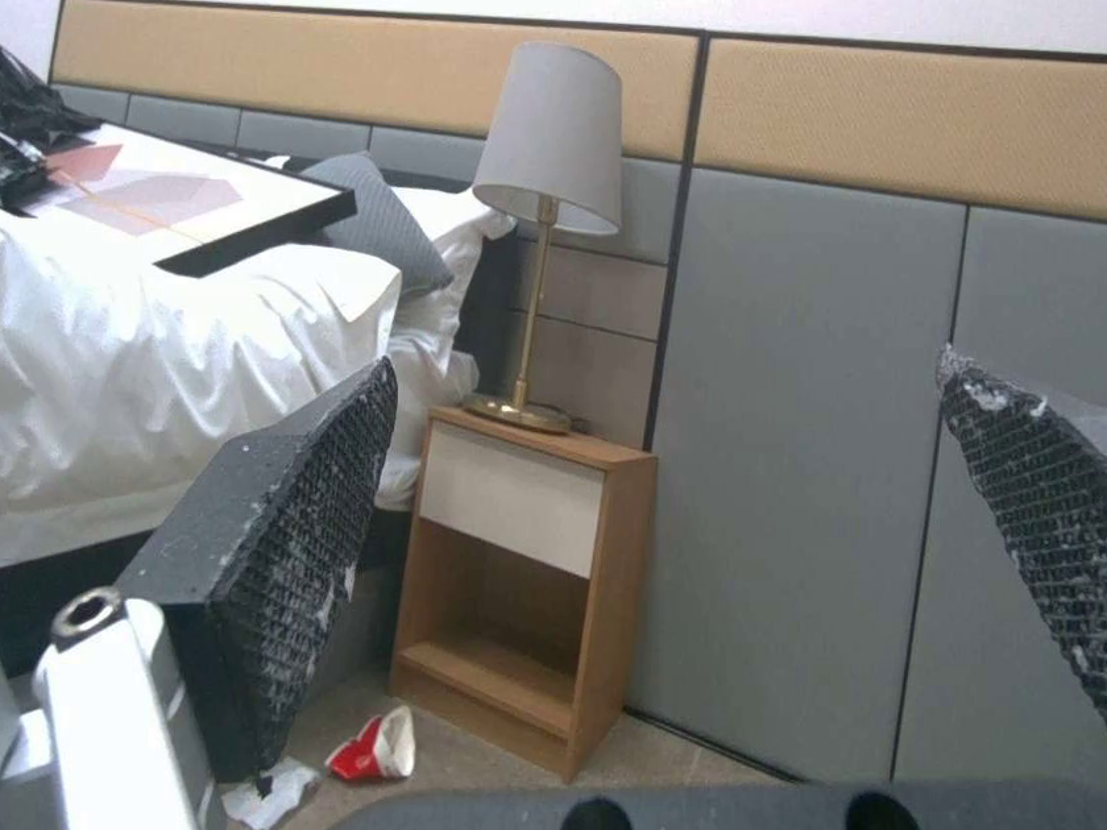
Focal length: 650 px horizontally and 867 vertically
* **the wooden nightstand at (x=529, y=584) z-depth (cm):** 147
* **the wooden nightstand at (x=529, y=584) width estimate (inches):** 19
